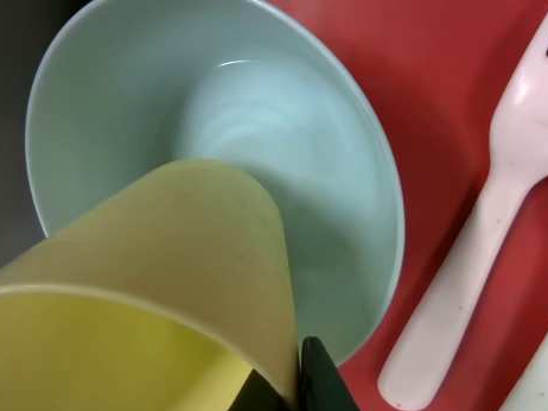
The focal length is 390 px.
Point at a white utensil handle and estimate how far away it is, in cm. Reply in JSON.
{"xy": [420, 358], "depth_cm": 14.6}
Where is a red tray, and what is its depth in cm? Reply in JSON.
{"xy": [428, 52], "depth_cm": 11.8}
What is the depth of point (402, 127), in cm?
12.7
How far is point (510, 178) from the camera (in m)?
0.12
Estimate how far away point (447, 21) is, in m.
0.11
